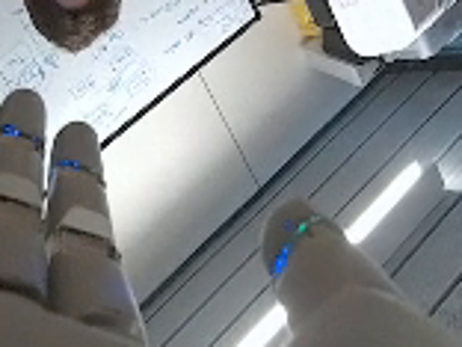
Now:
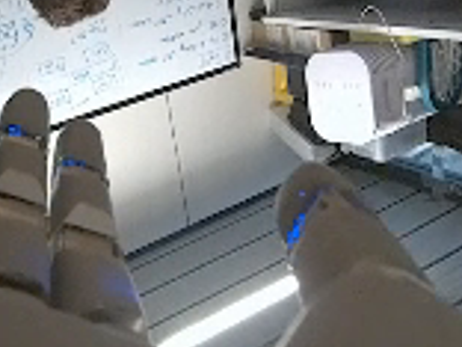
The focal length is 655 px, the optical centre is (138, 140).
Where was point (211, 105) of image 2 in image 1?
[245, 65]
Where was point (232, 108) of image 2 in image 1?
[265, 60]
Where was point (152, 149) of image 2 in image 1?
[202, 130]
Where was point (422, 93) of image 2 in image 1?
out of view
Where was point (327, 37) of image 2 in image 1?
out of view
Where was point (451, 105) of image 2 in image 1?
out of view
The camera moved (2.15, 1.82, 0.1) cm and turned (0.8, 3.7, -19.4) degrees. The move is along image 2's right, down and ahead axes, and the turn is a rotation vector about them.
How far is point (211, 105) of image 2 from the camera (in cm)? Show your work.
Same point in image 1: (245, 65)
Lens distortion: small, but non-square pixels can throw off triangulation
Depth ≈ 259.6 cm
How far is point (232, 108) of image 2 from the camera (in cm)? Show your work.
Same point in image 1: (265, 60)
Lens distortion: small, but non-square pixels can throw off triangulation
Depth ≈ 262.7 cm
